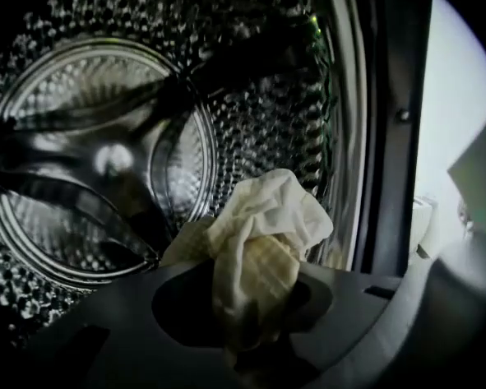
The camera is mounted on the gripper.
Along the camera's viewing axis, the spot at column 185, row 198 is 34.0 cm out.
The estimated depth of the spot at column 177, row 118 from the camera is 26.4 cm.
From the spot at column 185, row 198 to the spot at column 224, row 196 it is 11.6 cm.
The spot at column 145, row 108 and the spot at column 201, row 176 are 23.6 cm apart.
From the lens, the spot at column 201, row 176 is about 36.1 cm away.
